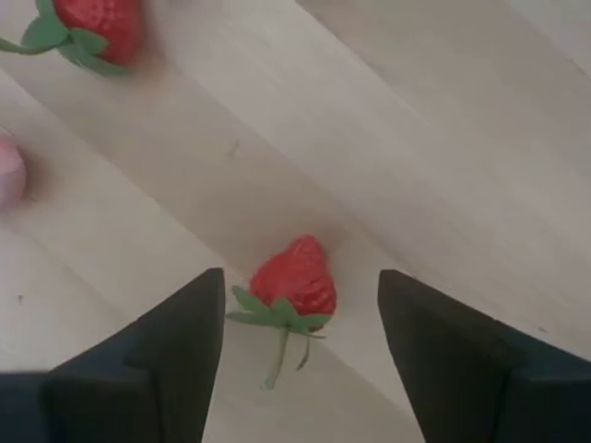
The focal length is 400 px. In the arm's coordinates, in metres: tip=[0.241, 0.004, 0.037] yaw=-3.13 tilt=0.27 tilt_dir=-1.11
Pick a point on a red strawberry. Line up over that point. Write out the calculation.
Red strawberry: at (296, 282)
Spot straight below the gripper: (314, 260)
Gap right in the picture ≈ -0.006 m
Gap up in the picture ≈ -0.007 m
Picture right, in the arm's axes = (cos(yaw), sin(yaw)) = (cos(-3.13), sin(-3.13)) = (-1.000, -0.012)
Picture up, in the arm's axes = (-sin(yaw), cos(yaw)) = (0.012, -1.000)
Move = gap right × picture right + gap up × picture up = -0.006 × (-1.000, -0.012) + (-0.007) × (0.012, -1.000) = (0.006, 0.007) m
Target = tip + move = (0.241, 0.004) + (0.006, 0.007) = (0.247, 0.011) m
Length of the move = √(0.006² + 0.007²) = 0.009 m
Lined up before moving (within 0.02 m)? 0.009 < 0.02, so yes
